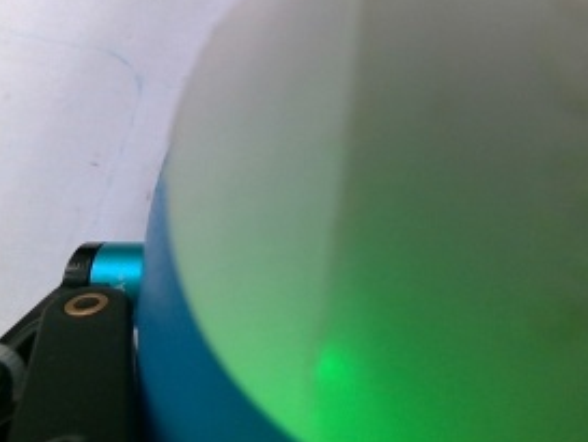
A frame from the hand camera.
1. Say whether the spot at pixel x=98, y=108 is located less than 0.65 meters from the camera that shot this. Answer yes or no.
Yes.
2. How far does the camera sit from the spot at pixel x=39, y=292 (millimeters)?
Approximately 258 millimeters.
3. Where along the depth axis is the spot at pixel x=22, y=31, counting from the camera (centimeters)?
30.1 centimeters, roughly.
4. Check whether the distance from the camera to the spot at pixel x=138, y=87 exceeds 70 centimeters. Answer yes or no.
No.
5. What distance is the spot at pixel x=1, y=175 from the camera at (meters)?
0.275 meters, roughly.
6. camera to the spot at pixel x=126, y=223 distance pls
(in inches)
10.6 inches.
